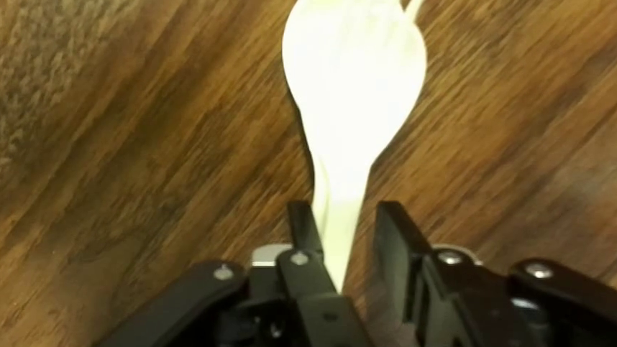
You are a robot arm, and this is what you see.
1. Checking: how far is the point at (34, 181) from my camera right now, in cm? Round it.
17 centimetres
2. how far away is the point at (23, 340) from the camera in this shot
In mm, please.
186 millimetres
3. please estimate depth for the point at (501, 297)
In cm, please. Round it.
11 centimetres
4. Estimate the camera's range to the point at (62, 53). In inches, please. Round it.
6 inches
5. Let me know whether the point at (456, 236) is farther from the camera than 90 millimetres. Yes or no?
yes
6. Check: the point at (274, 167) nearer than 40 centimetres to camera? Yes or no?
yes
